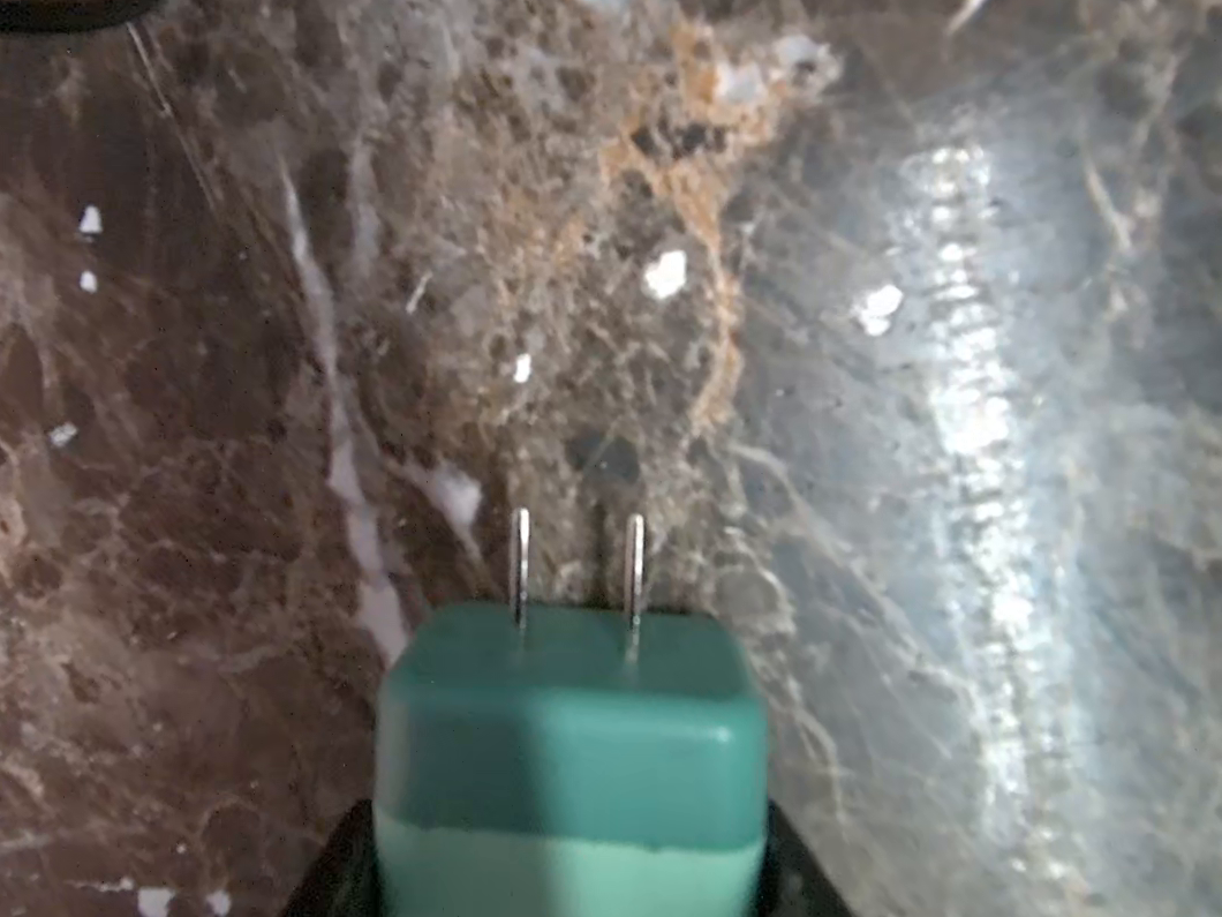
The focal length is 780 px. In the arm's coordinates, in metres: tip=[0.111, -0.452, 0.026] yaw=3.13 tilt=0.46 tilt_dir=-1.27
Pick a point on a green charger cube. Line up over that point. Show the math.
Green charger cube: pixel (572, 741)
Spot straight below the gripper: (564, 839)
Gap right in the picture ≈ 0.003 m
Gap up in the picture ≈ 0.019 m
Picture right, in the arm's axes = (cos(yaw), sin(yaw)) = (cos(3.13), sin(3.13)) = (-1.000, 0.012)
Picture up, in the arm's axes = (-sin(yaw), cos(yaw)) = (-0.012, -1.000)
Move = gap right · picture right + gap up · picture up = 0.003 · (-1.000, 0.012) + 0.019 · (-0.012, -1.000) = (-0.003, -0.019) m
New position = tip + move = (0.111, -0.452) + (-0.003, -0.019) = (0.108, -0.471) m
Distance to move = √((-0.003)² + (-0.019)²) = 0.019 m
Already lined up (within 0.02 m)? 0.019 < 0.02, so yes
